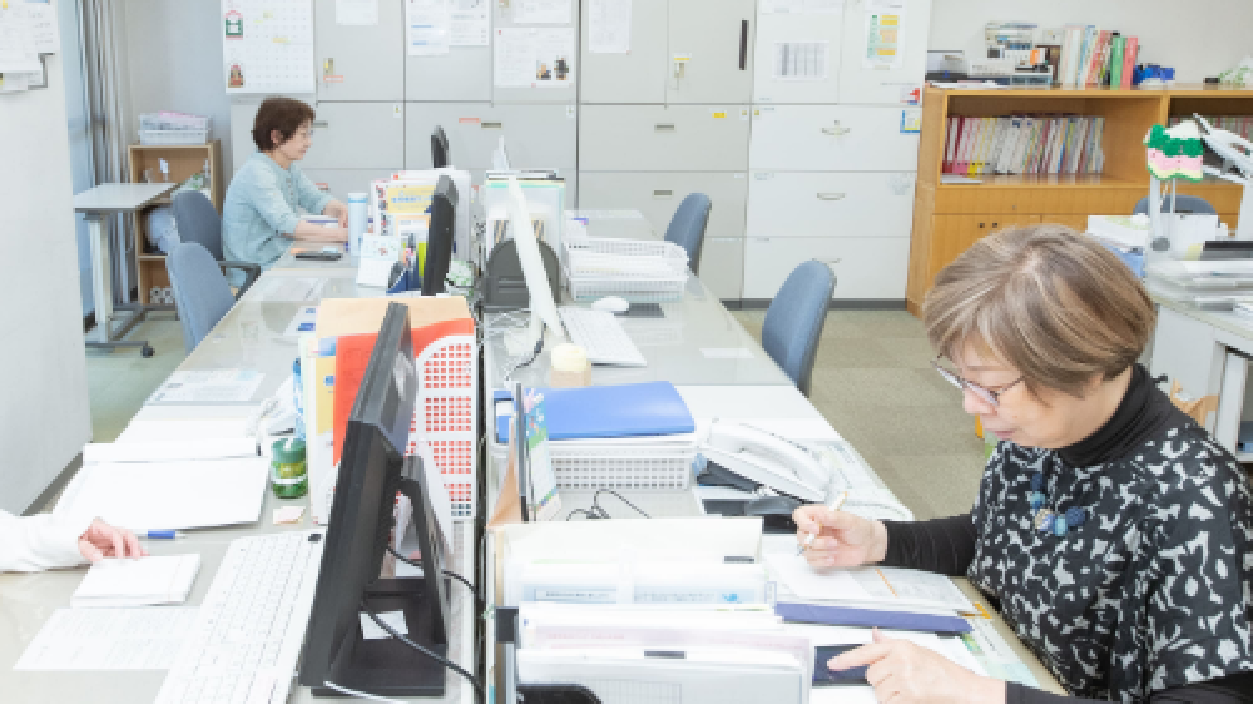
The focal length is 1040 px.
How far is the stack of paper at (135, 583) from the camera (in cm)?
159.2
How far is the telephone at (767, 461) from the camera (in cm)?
190.4
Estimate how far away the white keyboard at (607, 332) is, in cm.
281.0
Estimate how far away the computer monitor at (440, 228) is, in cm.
259.8
